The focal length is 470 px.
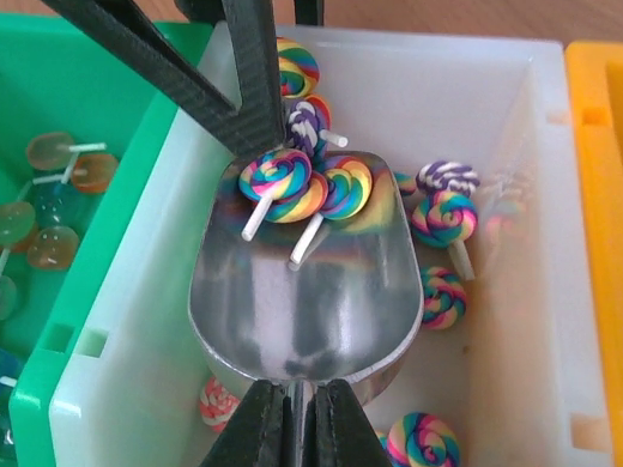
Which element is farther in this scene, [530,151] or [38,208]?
[38,208]

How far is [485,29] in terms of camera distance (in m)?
0.29

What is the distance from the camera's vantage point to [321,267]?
13.8 cm

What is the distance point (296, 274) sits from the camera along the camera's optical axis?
13.6 centimetres

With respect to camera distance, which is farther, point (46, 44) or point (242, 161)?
point (46, 44)

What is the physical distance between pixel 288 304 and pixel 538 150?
0.277ft

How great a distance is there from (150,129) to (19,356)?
0.376 feet

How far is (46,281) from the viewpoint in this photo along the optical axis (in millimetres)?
205

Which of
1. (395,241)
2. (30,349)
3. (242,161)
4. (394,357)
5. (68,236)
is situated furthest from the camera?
(68,236)

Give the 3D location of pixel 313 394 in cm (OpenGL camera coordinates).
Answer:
(0.0, -3.0, -8.7)

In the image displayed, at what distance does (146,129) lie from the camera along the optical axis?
0.15 metres

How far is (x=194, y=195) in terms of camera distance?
14.2 centimetres

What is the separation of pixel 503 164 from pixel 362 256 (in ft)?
0.25

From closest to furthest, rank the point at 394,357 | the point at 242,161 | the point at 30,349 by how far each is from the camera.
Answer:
1. the point at 394,357
2. the point at 242,161
3. the point at 30,349

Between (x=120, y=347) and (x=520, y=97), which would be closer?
(x=120, y=347)

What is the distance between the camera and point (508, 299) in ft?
0.48

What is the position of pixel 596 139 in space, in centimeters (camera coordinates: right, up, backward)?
(8.0, 2.6, -13.4)

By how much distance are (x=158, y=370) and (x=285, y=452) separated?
69 mm

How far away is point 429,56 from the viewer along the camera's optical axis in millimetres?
171

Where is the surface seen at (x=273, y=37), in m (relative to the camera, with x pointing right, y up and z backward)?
(-0.010, 0.052, -0.125)

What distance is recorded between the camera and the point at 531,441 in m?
0.11

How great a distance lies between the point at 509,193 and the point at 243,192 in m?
0.09

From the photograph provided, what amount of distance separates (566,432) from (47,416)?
0.11 meters
